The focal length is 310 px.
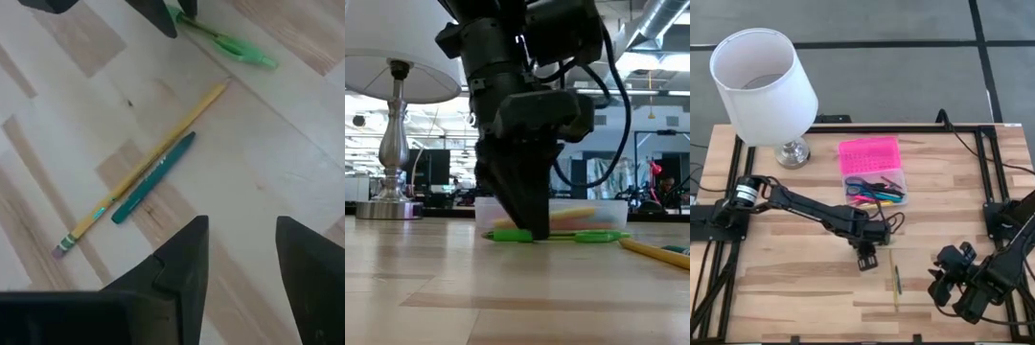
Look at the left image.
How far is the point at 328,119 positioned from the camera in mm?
212

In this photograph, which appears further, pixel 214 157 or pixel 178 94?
pixel 178 94

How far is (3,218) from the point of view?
0.900ft

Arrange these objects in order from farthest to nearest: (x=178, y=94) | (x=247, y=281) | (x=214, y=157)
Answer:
(x=178, y=94) → (x=214, y=157) → (x=247, y=281)

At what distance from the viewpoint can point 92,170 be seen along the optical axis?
26.1 cm

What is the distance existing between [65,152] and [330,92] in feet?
0.71

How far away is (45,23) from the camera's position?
1.068ft

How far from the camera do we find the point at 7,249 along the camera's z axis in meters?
0.27

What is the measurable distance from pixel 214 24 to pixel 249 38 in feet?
0.12

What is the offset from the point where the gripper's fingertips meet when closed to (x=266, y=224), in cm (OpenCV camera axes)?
(3.9, 1.6, 10.0)

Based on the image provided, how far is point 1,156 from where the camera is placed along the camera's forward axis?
29.3cm

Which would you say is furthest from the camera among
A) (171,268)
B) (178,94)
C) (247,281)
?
(178,94)

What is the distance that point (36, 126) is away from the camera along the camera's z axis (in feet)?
0.96

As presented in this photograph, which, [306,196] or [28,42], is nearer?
[306,196]

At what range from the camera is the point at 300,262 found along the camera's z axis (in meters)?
0.08

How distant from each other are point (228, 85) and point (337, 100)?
8.3 cm

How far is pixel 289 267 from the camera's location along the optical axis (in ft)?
0.29

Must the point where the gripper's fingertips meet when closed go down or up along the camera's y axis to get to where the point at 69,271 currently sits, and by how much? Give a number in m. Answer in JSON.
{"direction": "down", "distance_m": 0.054}

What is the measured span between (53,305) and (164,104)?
231 millimetres

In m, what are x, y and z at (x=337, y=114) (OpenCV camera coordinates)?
(0.118, -0.042, 0.211)

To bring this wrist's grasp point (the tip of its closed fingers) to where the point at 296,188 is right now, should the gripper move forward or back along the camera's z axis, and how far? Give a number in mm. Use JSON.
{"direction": "forward", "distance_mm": 100}

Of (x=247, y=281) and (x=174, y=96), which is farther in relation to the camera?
(x=174, y=96)

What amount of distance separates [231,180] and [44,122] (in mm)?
175

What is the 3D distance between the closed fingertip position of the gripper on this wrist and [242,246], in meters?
0.11

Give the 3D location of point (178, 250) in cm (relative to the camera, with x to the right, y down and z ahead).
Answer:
(0.2, 1.9, 7.8)

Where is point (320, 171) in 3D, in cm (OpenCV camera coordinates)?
(10.2, 0.0, 20.4)
